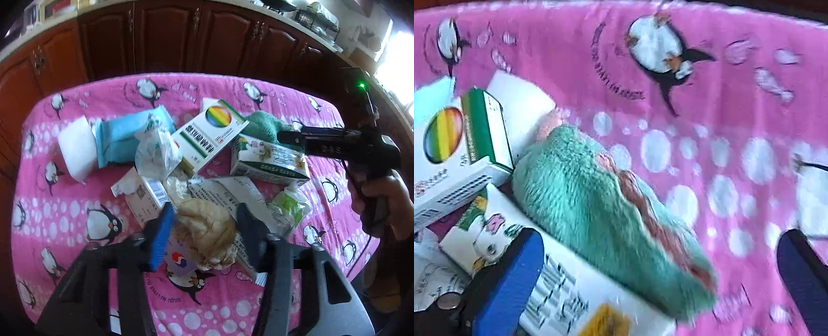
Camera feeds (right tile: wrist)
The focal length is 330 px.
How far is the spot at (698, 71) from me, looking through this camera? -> 18.2cm.
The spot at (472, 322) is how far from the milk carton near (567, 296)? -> 6.7cm.
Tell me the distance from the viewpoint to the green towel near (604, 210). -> 13.7cm.
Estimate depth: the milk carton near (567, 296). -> 13.3cm.
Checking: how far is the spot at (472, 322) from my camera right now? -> 6.9cm.
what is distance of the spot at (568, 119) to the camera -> 21.9cm.
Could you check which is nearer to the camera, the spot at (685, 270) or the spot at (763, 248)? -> The spot at (685, 270).
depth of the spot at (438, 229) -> 20.1cm.
